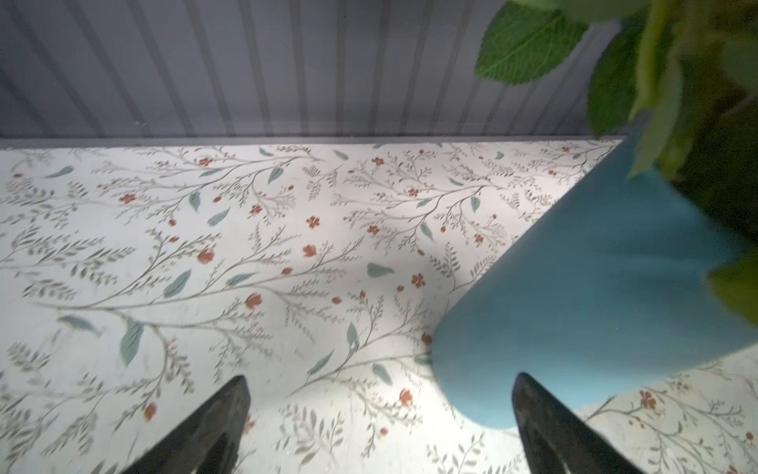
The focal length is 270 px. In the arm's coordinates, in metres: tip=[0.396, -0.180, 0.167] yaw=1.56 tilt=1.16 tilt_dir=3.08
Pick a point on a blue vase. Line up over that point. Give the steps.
Blue vase: pixel (594, 295)
Going straight down, the gripper lands at: (352, 435)
Gap right in the image ≈ 0.080 m
Gap up in the image ≈ 0.027 m
Image right, in the arm's axes = (cos(yaw), sin(yaw)) = (cos(1.56), sin(1.56)) = (0.011, 1.000)
Image up, in the arm's axes = (-sin(yaw), cos(yaw)) = (-1.000, 0.011)
Move = gap right · image right + gap up · image up = 0.080 · (0.011, 1.000) + 0.027 · (-1.000, 0.011) = (-0.026, 0.080) m
Target = tip + move = (0.396, -0.180) + (-0.026, 0.080) = (0.370, -0.100) m
Length of the move = √((-0.026)² + 0.080²) = 0.084 m
Lined up to begin with (within 0.02 m)? 0.084 ≥ 0.02, so no
